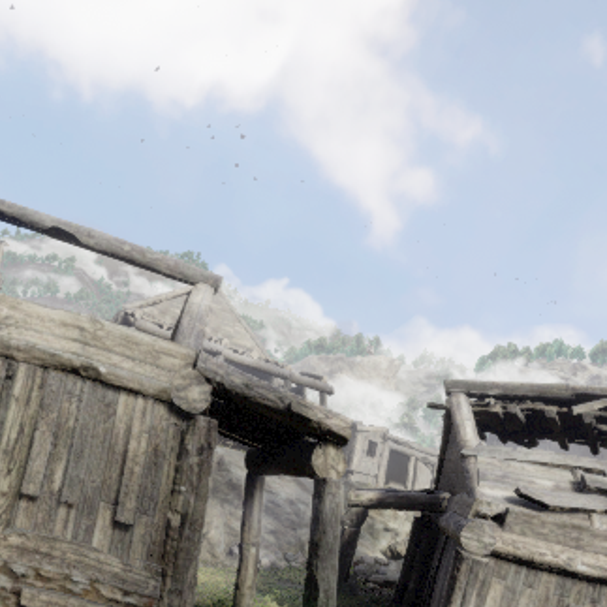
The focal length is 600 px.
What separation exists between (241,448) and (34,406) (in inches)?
972

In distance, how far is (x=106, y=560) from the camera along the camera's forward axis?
699cm

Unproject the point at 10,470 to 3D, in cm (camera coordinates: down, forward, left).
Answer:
(208, 696, 363)

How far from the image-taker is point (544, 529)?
967cm

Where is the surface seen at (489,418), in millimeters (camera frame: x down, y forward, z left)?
(3077, 15693, -4789)

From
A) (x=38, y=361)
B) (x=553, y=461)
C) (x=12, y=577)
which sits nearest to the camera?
(x=12, y=577)

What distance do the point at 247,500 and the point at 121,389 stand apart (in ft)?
17.9

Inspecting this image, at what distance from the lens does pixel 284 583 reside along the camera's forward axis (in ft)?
62.8

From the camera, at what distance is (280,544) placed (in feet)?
82.1

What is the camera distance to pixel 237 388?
816cm

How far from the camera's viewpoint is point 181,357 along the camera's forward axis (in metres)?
8.14

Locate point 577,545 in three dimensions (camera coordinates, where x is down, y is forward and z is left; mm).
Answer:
(3955, 9515, -4412)

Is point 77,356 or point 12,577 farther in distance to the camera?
point 77,356

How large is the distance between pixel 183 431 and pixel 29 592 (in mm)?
2729

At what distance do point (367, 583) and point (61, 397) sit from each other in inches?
714

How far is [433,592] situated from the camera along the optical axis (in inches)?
454

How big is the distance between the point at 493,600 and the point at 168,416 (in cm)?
616

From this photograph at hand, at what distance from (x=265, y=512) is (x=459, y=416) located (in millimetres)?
14556

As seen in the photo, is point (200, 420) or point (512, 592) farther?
point (512, 592)

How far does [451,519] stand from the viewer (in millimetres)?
11165

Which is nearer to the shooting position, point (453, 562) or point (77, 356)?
point (77, 356)

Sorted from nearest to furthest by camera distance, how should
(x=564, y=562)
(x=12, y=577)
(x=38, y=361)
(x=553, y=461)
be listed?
(x=12, y=577), (x=38, y=361), (x=564, y=562), (x=553, y=461)

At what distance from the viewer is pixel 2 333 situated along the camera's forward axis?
749 centimetres
